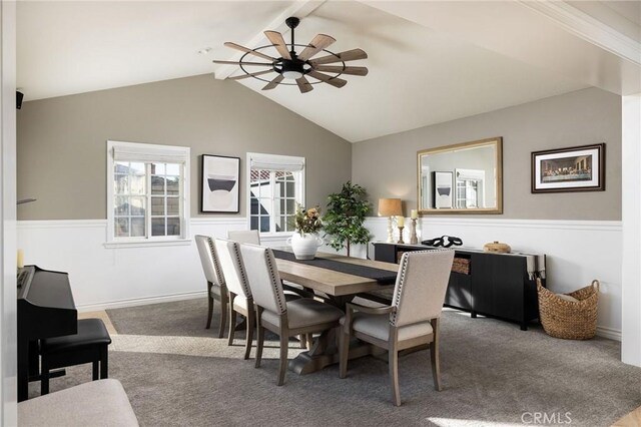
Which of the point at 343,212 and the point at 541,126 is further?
the point at 343,212

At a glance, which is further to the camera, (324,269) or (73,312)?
(324,269)

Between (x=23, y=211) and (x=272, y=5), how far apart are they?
11.4ft

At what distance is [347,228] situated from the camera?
659 cm

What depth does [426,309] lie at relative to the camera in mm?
2697

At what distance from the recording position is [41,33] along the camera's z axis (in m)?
2.98

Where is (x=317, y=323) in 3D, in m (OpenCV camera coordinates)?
(-0.02, 0.78, 2.97)

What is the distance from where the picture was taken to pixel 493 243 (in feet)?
15.2

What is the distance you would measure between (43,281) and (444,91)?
14.0ft

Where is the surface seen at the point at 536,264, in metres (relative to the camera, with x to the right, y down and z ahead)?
(2.18, 0.51, 4.23)

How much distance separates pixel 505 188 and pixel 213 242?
331cm

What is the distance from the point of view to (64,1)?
2604 mm

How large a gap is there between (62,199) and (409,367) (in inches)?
165

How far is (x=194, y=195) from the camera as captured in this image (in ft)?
18.7

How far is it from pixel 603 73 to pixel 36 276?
12.9ft

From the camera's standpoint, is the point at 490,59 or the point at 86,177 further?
the point at 86,177

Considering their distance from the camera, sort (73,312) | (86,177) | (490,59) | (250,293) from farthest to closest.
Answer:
(86,177) → (490,59) → (250,293) → (73,312)

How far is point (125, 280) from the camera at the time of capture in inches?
205

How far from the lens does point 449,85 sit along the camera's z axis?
185 inches

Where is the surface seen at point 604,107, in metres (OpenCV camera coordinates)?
(2.69, -1.00, 3.97)

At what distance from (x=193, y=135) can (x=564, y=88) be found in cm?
440

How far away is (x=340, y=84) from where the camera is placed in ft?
12.8

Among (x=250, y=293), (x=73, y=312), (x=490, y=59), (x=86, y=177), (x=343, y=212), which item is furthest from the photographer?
(x=343, y=212)
